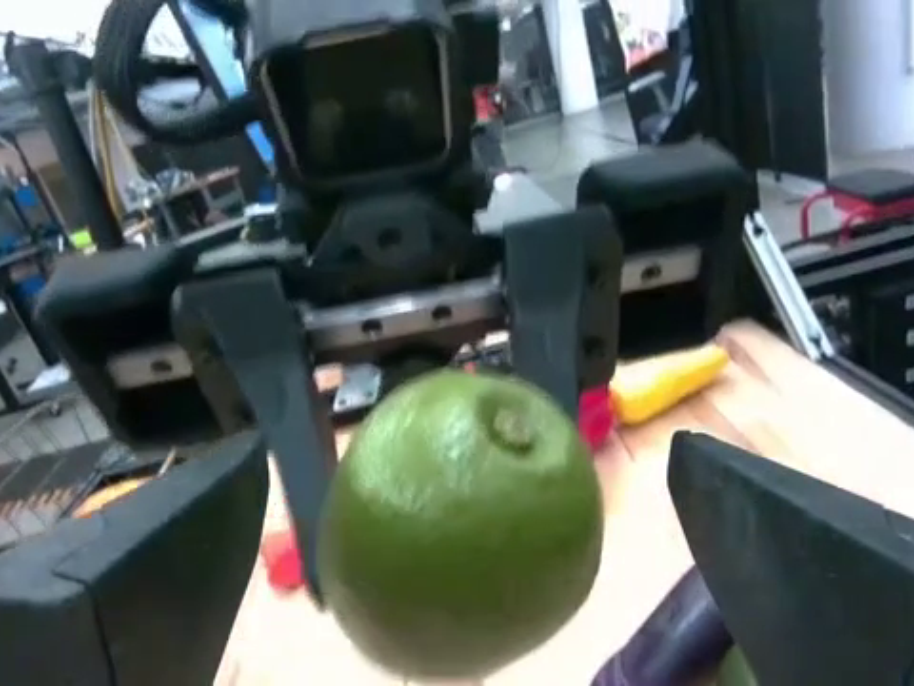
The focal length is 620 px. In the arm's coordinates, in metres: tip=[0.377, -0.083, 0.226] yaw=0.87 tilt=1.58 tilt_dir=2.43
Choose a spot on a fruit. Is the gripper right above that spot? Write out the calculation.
Fruit: pixel (461, 521)
Spot straight below the gripper: (473, 456)
Error right in the picture ~ -0.003 m
Error up in the picture ~ -0.024 m
Picture right, in the arm's axes = (cos(yaw), sin(yaw)) = (cos(0.87), sin(0.87)) = (0.645, 0.764)
Picture up, in the arm's axes = (-sin(yaw), cos(yaw)) = (-0.764, 0.645)
Move = error right * picture right + error up * picture up = -0.003 * (0.645, 0.764) + (-0.024) * (-0.764, 0.645) = (0.016, -0.018) m
Target = tip + move = (0.377, -0.083) + (0.016, -0.018) = (0.393, -0.101) m
Length of the move = sqrt(0.016**2 + (-0.018)**2) = 0.024 m
Lined up (within 0.02 m)? 0.024 >= 0.02, so no
